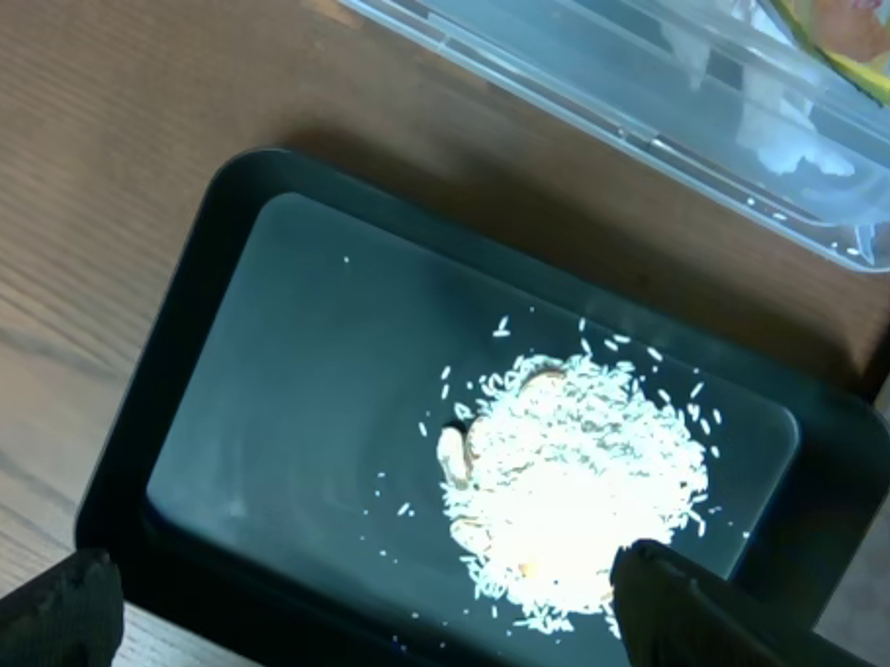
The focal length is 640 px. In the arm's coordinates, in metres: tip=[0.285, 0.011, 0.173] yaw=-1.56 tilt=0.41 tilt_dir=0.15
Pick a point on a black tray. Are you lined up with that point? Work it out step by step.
Black tray: at (259, 372)
Where the gripper would land: (382, 409)
Gap right in the picture ≈ -0.055 m
Gap up in the picture ≈ 0.015 m
Picture right, in the arm's axes = (cos(yaw), sin(yaw)) = (cos(-1.56), sin(-1.56)) = (0.011, -1.000)
Picture up, in the arm's axes = (-sin(yaw), cos(yaw)) = (1.000, 0.011)
Move = gap right * picture right + gap up * picture up = -0.055 * (0.011, -1.000) + 0.015 * (1.000, 0.011) = (0.014, 0.055) m
Goal = tip + move = (0.285, 0.011) + (0.014, 0.055) = (0.299, 0.066) m
Length of the move = sqrt(0.014^2 + 0.055^2) = 0.057 m
Lined up (within 0.02 m)? 0.057 >= 0.02, so no
